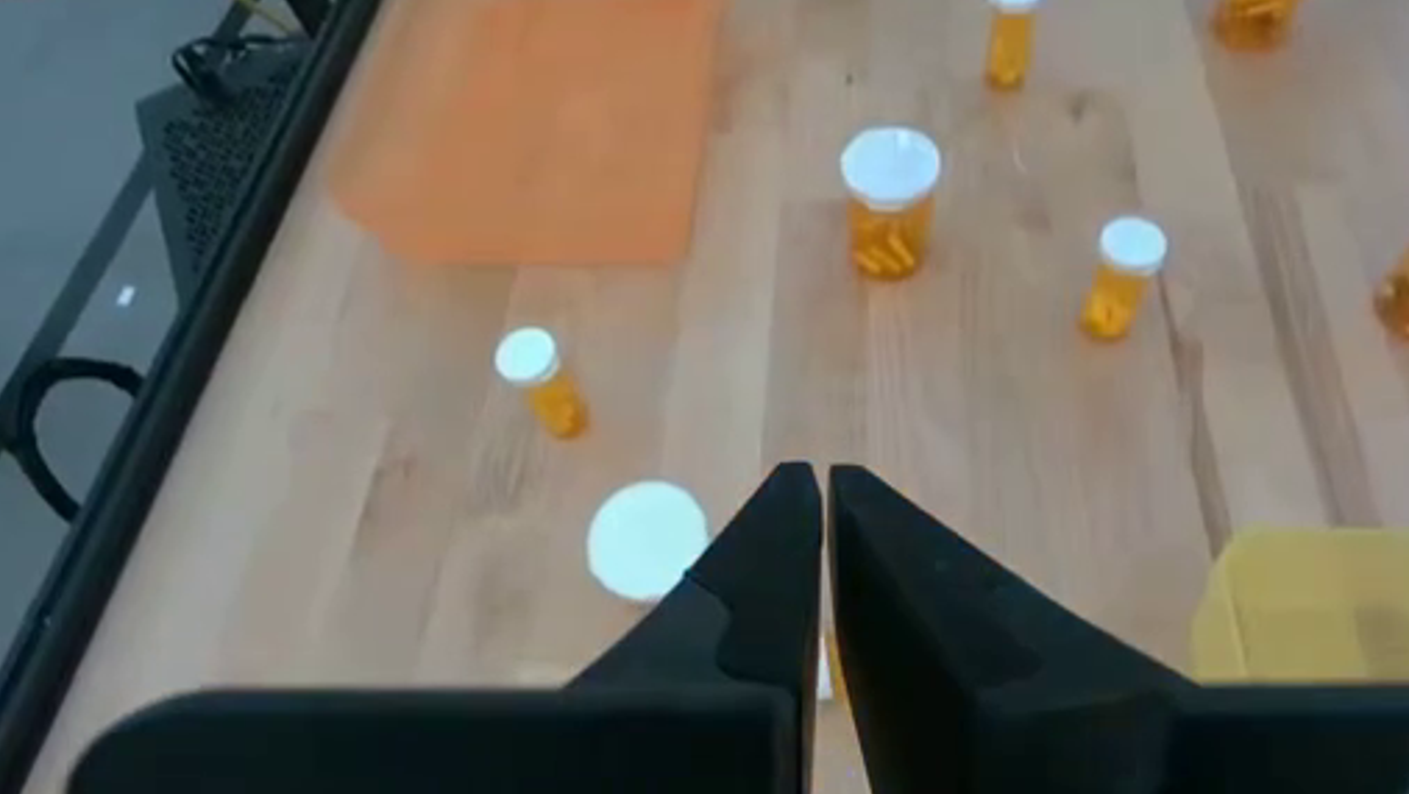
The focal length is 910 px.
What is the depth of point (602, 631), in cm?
37.7
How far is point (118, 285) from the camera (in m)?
1.678
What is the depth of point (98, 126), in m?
1.938
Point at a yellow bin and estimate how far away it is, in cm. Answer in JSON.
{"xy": [1337, 605], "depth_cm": 34.2}
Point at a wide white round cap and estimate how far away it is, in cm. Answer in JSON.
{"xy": [652, 533], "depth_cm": 32.7}
